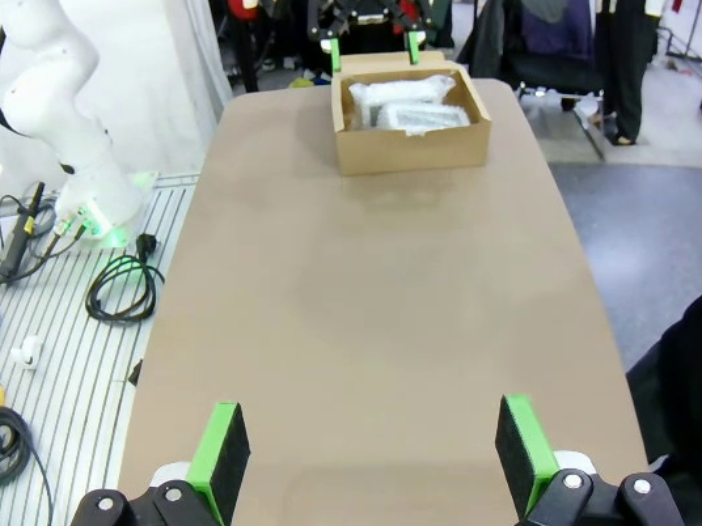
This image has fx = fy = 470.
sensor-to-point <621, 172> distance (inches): 81
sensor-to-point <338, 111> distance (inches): 29
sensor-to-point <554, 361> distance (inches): 20
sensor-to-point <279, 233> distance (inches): 27
